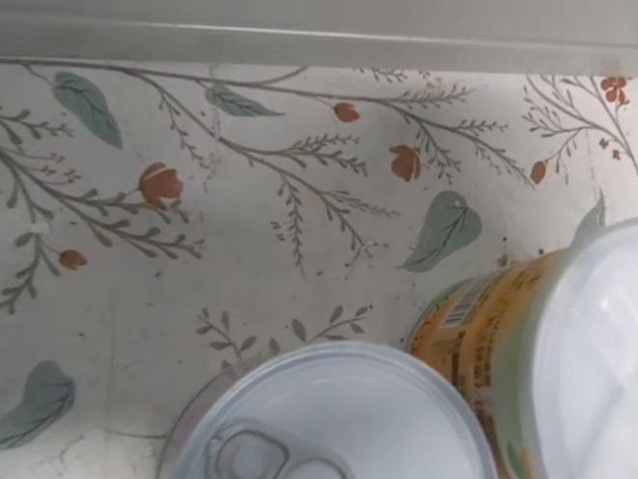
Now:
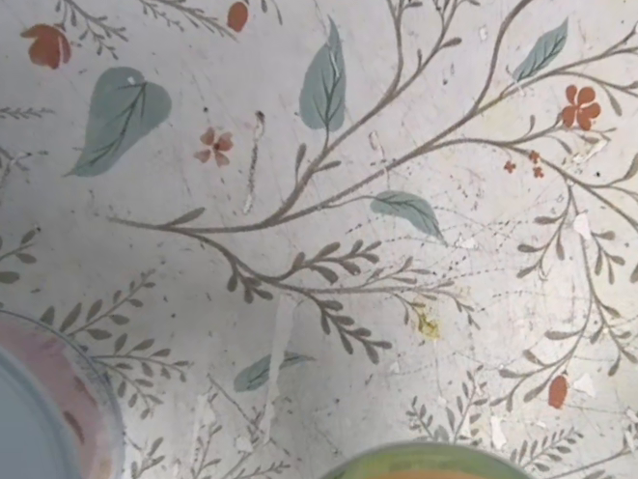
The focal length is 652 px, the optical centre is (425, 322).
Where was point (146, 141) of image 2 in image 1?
[459, 253]
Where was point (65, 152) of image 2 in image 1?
[401, 248]
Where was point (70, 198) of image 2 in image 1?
[397, 287]
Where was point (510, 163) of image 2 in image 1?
out of view
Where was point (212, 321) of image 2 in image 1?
hidden
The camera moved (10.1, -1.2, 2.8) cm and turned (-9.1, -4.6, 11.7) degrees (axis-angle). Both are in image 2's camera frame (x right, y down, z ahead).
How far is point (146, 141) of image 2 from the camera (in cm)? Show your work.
Same point in image 1: (459, 253)
Lens distortion: small, but non-square pixels can throw off triangulation
Depth ≈ 18.8 cm
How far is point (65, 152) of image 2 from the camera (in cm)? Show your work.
Same point in image 1: (401, 248)
Lens distortion: small, but non-square pixels can throw off triangulation
Depth ≈ 18.1 cm
